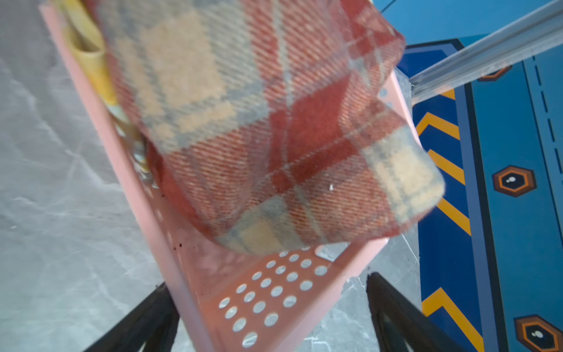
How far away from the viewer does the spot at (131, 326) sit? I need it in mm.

65 millimeters

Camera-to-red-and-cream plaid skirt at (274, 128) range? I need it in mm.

65 millimeters

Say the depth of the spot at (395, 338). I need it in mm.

78 millimeters

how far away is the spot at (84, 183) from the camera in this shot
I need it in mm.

138 millimeters

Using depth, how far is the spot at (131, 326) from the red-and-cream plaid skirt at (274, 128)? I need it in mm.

77 millimeters

